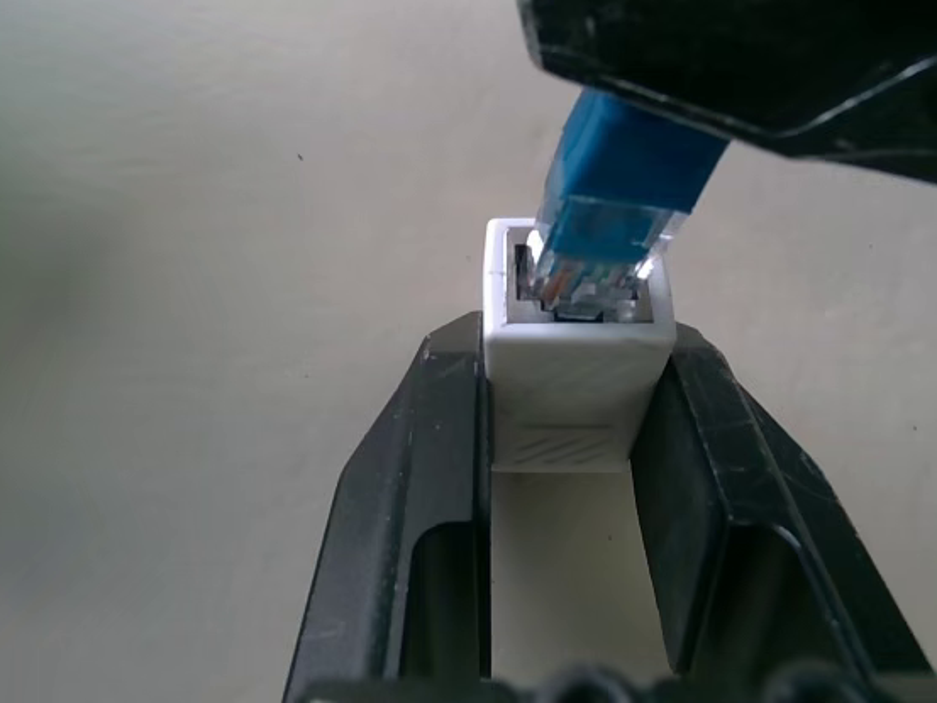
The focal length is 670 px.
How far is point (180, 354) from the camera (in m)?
0.101
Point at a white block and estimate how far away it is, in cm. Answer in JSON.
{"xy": [573, 381], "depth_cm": 7.9}
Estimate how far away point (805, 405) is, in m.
0.110
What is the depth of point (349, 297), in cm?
10.8
